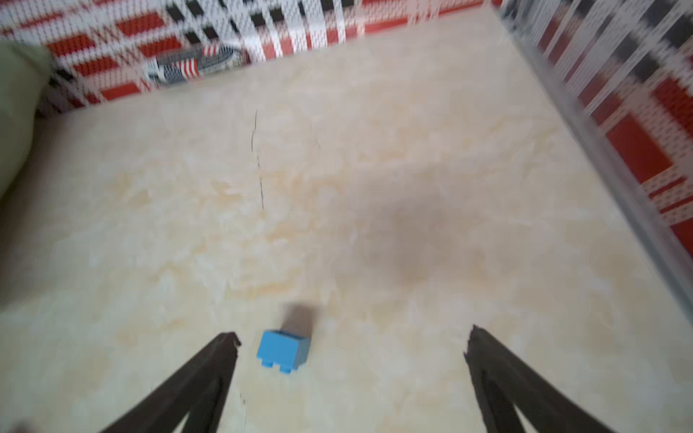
Distance, please: fingertips to the small light blue brick located at [283, 350]. Answer in metres. Leave out the unit. Answer: 0.124
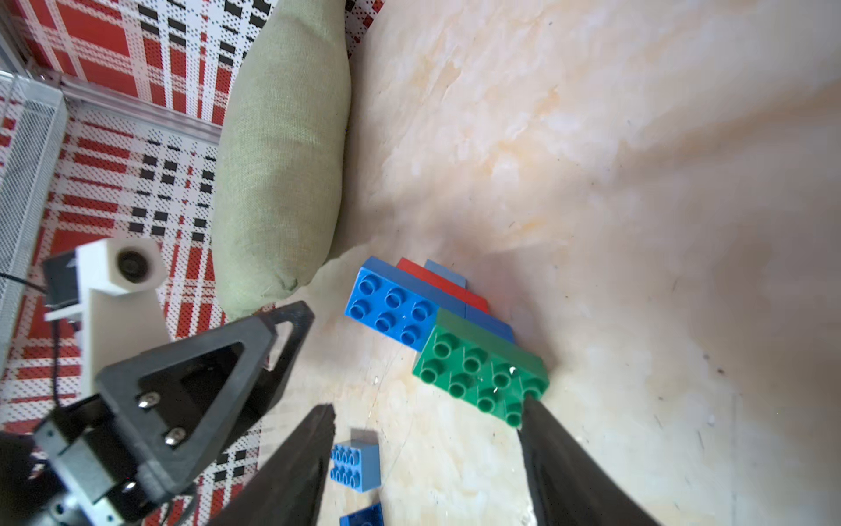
Distance, please: fingertips to the green brick located at [482, 373]. Answer in metres. Leave out the unit. Answer: 0.063
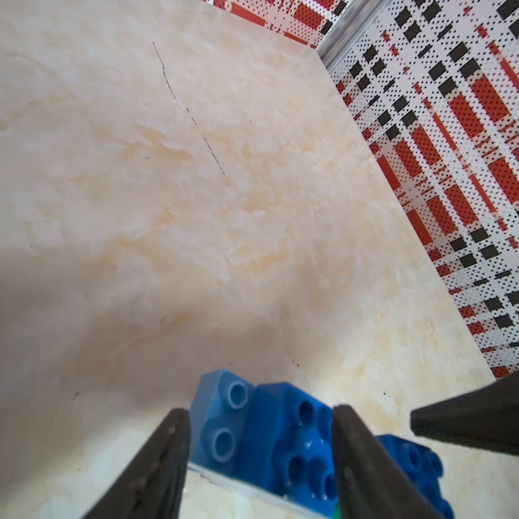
Distance, please: fingertips to the light blue brick located at [221, 423]. Answer in metres. Leave out the unit. Answer: 0.020
